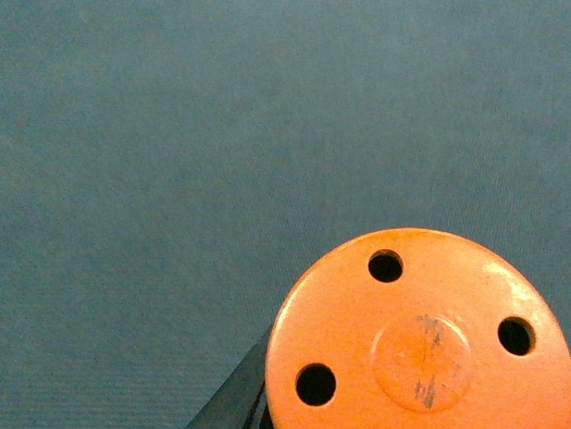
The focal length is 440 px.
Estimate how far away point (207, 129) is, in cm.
31.6
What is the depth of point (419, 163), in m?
0.287
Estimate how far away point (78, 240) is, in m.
0.251
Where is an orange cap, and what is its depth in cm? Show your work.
Position in the image: (423, 359)
Edges: (268, 356), (569, 356)
Span in pixels = 569 - 268 = 301 px
Real span: about 4.7 cm
Distance = focal length * real span / span in pixels = 440 * 4.7 / 301 = 6.9 cm
